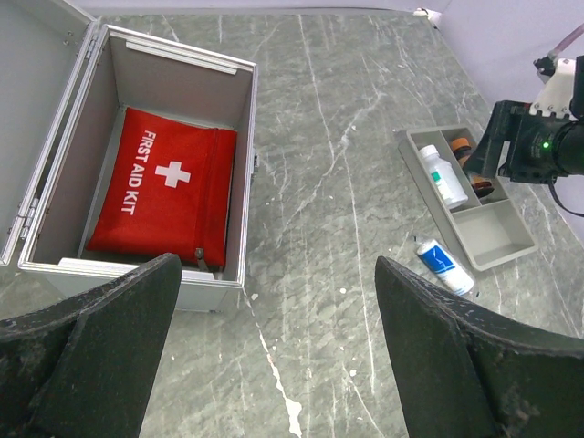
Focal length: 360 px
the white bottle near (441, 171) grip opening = 3.4 cm
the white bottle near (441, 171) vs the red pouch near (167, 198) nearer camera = the red pouch
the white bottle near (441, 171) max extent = 10.3 cm
